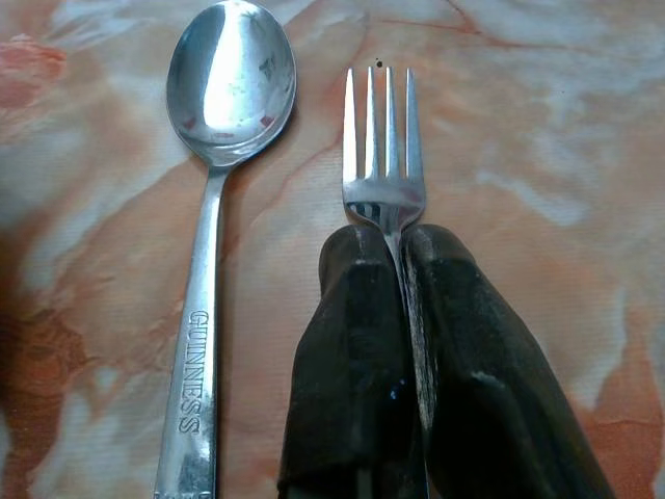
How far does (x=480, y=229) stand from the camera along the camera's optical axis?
0.367ft

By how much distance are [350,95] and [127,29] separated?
0.095m

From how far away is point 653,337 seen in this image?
0.098 m

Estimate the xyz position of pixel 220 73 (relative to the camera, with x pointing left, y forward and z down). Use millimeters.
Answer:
(34, 127, -52)

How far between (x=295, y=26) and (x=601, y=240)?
12.9 cm

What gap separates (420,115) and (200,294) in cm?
8.7

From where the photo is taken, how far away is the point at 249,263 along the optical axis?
0.107m

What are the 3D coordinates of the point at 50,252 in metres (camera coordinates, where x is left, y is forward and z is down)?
(0.076, 0.110, 0.003)

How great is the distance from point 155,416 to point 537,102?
146 millimetres

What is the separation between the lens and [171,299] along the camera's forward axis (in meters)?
0.103

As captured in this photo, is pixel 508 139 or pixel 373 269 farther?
pixel 508 139

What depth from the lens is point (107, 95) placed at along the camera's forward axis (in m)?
0.141

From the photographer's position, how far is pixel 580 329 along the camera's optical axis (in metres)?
0.099

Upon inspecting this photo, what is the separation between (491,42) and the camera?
154mm

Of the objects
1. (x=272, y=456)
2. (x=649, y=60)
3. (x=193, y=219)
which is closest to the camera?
(x=272, y=456)

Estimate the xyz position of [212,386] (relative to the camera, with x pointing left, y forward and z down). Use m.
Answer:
(0.025, 0.088, 0.031)

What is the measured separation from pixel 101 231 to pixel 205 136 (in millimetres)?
40

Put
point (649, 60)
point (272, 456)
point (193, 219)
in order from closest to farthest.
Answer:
point (272, 456) → point (193, 219) → point (649, 60)

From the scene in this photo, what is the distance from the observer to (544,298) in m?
0.102

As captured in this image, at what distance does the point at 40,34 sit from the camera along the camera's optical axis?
0.524 ft

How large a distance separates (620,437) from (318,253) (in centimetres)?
7.9

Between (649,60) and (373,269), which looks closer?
(373,269)

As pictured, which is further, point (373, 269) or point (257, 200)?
point (257, 200)
